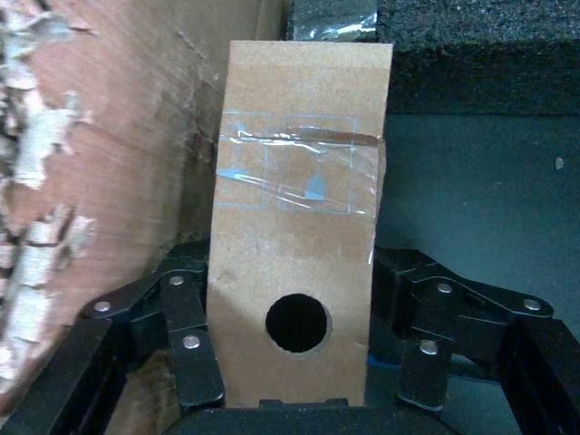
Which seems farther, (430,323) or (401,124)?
(401,124)

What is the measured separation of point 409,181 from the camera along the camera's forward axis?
0.24 meters

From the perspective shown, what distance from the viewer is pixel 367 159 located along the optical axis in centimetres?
12.4

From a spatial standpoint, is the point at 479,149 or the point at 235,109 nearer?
the point at 235,109

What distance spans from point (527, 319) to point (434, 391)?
4.3 cm

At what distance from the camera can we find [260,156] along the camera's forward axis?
0.12 metres

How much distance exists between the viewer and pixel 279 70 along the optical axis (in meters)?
0.12

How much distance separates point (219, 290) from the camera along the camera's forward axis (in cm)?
12.1

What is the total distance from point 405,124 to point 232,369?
180mm

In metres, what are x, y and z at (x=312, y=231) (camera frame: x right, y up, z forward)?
(0.006, -0.004, 0.122)

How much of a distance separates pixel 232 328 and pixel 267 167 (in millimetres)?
51

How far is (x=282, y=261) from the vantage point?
0.399 ft

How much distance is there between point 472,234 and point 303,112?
153mm

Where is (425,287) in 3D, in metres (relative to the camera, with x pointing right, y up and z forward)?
(0.040, -0.021, 0.122)

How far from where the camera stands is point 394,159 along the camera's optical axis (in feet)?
0.79

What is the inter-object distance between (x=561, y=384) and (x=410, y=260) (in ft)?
0.20

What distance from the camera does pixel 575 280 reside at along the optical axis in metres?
0.22

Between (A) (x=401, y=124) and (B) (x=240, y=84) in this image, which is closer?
(B) (x=240, y=84)

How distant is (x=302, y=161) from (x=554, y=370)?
3.19 inches

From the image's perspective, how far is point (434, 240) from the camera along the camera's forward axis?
0.24 metres

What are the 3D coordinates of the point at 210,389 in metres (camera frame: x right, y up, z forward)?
(-0.017, -0.036, 0.081)
